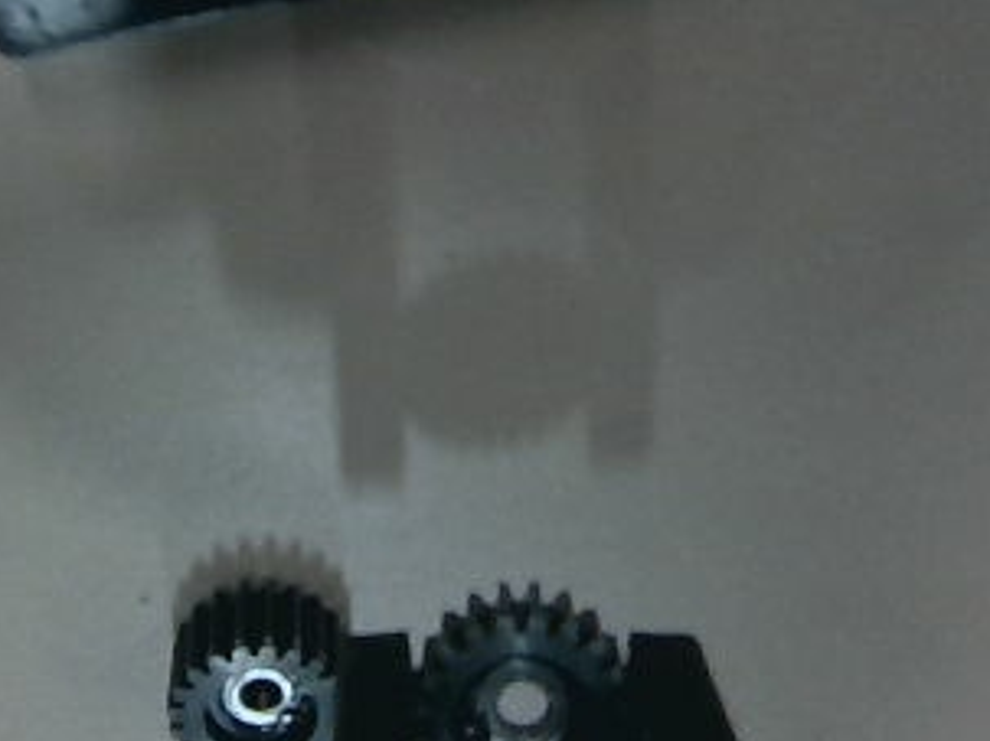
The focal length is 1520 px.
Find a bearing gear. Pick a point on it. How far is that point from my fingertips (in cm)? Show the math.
Where the fingertips would meet: at (518, 728), depth ≈ 16.0 cm
Bearing gear: at (517, 670), depth ≈ 14.6 cm
Forward = object depth − fingertip depth = 14.6 − 16.0 = -1.4 cm
Right of the fingertips ≈ -0.1 cm
Down from the fingertips ≈ -1.1 cm
Straight-line distance = √(forward² + right² + down²) = √((-1.4)² + (-0.1)² + (-1.1)²) = 1.8 cm
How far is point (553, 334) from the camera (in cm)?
17.2
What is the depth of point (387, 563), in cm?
18.3
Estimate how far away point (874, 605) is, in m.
0.190
